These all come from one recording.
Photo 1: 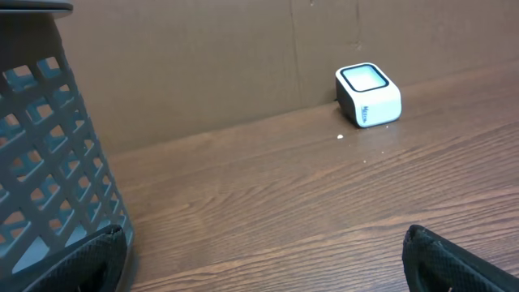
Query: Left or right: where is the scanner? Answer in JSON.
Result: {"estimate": "right"}
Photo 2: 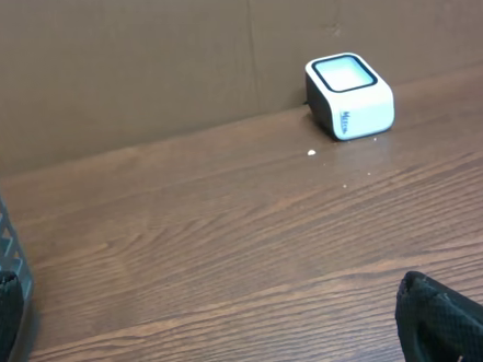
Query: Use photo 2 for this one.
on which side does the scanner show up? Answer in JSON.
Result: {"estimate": "right"}
